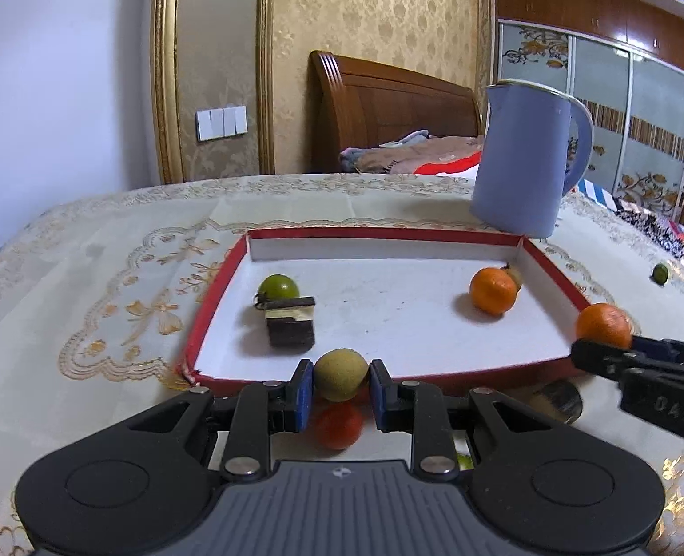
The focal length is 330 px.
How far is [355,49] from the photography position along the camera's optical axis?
125.5cm

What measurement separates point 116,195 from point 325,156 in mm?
835

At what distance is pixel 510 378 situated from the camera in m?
0.19

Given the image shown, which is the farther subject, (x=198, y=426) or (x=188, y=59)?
(x=188, y=59)

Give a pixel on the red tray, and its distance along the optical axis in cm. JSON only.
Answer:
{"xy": [388, 235], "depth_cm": 34.7}

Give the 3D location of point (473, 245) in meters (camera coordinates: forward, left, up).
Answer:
(0.357, -0.149, 0.037)

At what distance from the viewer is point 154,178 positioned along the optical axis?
83.1cm

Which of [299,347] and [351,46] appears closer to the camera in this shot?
[299,347]

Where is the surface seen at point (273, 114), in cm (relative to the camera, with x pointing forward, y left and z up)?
(106.8, 24.1, 58.3)

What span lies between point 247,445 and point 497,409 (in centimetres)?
7.0

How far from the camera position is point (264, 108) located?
0.99 metres

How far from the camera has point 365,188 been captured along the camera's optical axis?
1.914 ft

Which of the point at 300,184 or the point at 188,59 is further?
the point at 188,59

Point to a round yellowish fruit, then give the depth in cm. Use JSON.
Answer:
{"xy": [342, 375], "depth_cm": 13.8}

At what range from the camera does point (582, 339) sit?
0.16 m

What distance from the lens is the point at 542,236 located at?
0.45 metres

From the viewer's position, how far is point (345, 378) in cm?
13.8

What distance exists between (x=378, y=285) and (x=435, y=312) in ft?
0.20

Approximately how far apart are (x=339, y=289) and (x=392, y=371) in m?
0.11
